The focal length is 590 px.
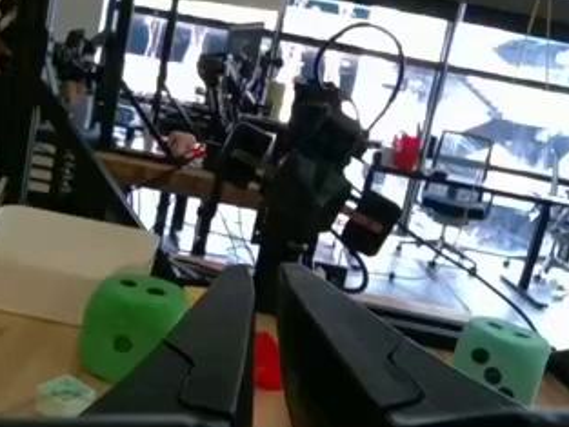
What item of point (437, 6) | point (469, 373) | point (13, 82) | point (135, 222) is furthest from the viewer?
point (437, 6)

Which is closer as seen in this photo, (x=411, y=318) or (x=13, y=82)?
(x=13, y=82)

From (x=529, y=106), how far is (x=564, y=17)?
699mm

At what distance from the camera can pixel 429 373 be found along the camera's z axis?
69 millimetres

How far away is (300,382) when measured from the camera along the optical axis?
0.09 m

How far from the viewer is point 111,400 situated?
0.200 feet

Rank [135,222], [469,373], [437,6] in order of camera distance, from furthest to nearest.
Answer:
[437,6]
[135,222]
[469,373]

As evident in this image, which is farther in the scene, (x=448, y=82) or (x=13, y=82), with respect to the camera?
(x=448, y=82)

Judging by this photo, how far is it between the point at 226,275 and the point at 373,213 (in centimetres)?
52.8

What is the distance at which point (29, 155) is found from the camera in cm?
72.4

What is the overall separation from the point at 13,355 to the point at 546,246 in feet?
15.92

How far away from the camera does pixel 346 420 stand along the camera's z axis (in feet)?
0.24

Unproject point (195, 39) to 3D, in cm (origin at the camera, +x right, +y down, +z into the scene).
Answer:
(-67.5, -131.0, 439.2)

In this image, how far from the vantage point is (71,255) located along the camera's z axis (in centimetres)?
68.2

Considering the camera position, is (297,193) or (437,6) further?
(437,6)

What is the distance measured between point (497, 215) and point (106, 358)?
4.59m

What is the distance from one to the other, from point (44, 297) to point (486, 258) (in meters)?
4.54

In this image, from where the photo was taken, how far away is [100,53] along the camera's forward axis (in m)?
2.30

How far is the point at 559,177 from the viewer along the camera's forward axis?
4.76m

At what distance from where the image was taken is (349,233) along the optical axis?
2.039 feet

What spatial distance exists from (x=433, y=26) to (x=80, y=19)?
2.65 meters

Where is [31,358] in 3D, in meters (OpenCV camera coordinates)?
(-0.223, 0.128, 0.507)

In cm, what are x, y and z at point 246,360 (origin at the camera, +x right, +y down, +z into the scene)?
(-0.5, 1.8, 7.3)
